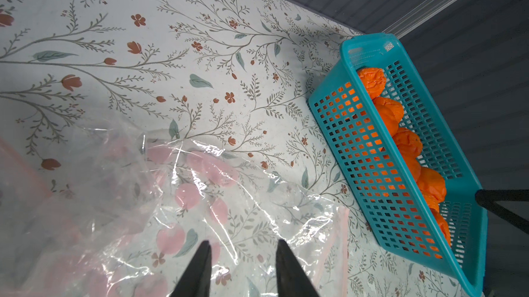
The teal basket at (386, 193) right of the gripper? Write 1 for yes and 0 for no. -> 1
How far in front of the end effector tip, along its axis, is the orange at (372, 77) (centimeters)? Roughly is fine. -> 35
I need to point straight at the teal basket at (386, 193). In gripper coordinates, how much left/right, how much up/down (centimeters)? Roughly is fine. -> right 21 and down 11
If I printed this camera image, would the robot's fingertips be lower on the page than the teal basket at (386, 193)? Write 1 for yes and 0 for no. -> 1
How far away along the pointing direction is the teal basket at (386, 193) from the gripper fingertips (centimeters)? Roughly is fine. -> 16
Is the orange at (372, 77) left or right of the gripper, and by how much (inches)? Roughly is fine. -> right 10
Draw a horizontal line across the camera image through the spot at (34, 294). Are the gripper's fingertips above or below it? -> above
